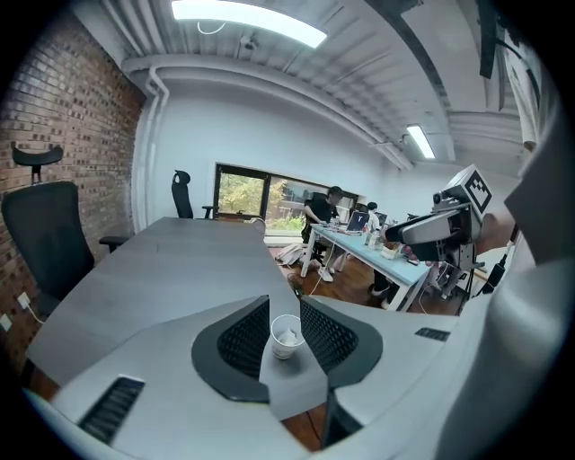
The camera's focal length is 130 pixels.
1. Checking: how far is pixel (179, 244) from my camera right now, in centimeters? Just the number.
58.1
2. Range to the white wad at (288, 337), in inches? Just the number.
8.8
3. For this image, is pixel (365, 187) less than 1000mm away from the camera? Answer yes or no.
No.
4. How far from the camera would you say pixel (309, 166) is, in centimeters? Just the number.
245.3
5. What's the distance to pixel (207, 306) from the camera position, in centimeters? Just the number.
32.2
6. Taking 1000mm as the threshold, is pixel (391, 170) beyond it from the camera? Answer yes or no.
Yes.
